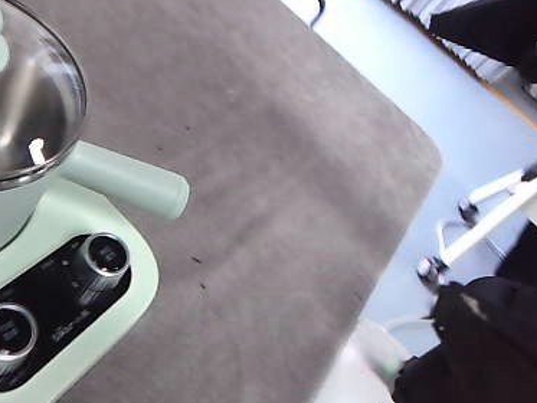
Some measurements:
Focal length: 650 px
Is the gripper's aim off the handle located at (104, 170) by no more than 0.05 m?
No
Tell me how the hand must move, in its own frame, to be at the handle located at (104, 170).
Left: 0.068 m, then down: 0.086 m, then forward: 0.277 m
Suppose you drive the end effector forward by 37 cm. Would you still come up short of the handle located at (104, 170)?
No
